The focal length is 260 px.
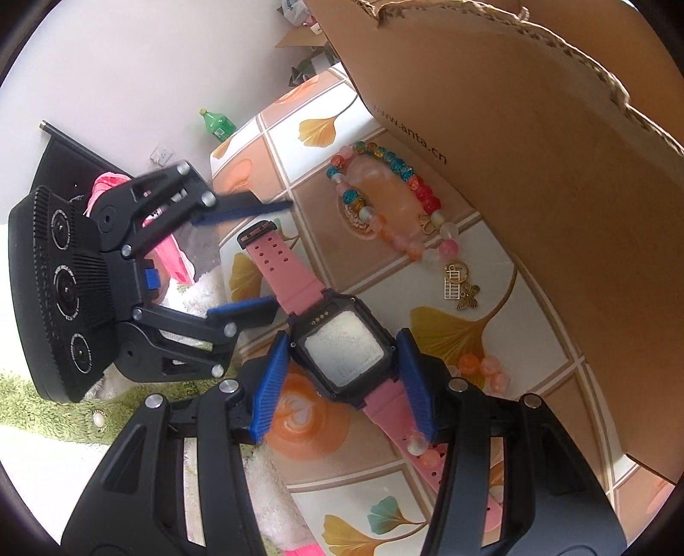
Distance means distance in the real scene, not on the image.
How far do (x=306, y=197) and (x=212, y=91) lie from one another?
1.087m

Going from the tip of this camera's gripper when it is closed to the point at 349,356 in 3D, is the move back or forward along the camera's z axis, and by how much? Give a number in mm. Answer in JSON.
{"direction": "back", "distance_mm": 22}

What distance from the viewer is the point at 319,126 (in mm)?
178

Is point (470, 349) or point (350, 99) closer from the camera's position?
point (470, 349)

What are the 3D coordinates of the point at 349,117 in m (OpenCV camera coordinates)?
(0.003, -0.115, 0.169)

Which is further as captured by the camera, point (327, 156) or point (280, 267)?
point (327, 156)

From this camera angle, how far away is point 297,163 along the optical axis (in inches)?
6.85

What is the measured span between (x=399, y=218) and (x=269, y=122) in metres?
0.169

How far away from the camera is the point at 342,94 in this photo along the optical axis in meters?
0.182

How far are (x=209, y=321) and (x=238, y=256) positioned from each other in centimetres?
7.4

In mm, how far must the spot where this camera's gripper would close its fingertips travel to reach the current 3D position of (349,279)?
34

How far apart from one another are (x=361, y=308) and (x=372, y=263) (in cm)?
2.6

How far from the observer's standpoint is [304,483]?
10.8cm

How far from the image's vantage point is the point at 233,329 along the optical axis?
0.367 feet

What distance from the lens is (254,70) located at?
0.798 meters

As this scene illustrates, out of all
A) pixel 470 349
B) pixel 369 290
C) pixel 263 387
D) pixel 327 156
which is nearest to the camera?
pixel 263 387

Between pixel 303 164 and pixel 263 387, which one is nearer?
pixel 263 387

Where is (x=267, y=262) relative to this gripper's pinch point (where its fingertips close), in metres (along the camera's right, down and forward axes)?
(-0.043, -0.043, 0.006)

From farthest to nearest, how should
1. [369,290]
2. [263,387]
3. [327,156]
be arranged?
[327,156], [369,290], [263,387]

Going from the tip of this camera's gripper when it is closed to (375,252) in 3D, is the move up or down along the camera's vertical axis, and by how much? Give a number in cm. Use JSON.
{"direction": "up", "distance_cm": 4.7}

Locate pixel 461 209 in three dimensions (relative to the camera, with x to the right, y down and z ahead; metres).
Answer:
(0.058, -0.032, 0.120)

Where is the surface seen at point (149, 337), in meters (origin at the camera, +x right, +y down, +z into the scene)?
(-0.093, 0.030, 0.097)

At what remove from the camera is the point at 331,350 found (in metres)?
0.109

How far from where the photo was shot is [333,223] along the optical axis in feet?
0.480

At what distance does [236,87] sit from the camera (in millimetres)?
825

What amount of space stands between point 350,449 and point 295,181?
165 mm
